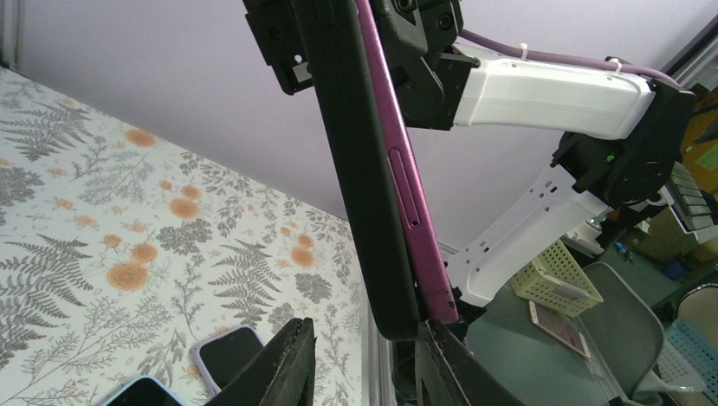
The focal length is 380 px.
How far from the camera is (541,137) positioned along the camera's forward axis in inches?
28.88

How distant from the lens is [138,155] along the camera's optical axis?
0.597 metres

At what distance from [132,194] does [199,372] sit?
282mm

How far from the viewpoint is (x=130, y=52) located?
63.7cm

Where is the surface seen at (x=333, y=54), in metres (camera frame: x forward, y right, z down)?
(0.087, -0.006, -0.035)

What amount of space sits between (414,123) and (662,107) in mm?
225

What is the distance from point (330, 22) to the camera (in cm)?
8.5

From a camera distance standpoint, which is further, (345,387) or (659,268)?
(659,268)

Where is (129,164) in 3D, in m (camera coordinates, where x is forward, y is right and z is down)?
(0.573, -0.354, -0.059)

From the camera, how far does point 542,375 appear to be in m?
0.693

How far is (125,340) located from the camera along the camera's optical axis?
385mm

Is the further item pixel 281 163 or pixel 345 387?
pixel 281 163

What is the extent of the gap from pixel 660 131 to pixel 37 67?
906 millimetres

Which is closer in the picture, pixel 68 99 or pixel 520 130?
pixel 68 99

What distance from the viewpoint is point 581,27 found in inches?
24.13

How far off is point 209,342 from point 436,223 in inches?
22.18

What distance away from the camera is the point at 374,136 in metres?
0.091

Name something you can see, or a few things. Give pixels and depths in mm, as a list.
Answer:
- magenta phone case (415, 204): 97 mm
